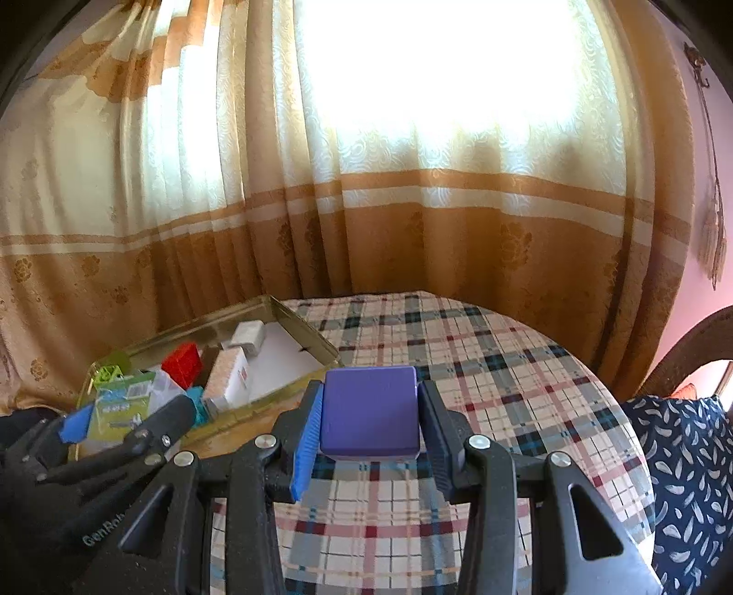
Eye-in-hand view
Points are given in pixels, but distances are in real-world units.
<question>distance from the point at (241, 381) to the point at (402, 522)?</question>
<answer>My estimate is 19 cm.</answer>
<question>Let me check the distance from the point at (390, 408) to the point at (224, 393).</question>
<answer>Around 16 cm, point to point.</answer>
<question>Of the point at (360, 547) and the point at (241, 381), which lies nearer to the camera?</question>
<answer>Pretty sure it's the point at (360, 547).</answer>
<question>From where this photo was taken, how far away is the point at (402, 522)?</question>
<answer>Roughly 15 cm from the viewpoint.</answer>
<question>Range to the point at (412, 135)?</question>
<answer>The camera is 43 cm from the point at (412, 135).</answer>
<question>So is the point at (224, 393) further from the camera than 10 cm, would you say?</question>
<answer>yes</answer>
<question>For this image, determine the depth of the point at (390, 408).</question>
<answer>10 cm.</answer>
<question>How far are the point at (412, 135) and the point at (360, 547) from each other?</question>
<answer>About 56 cm, straight-line.</answer>
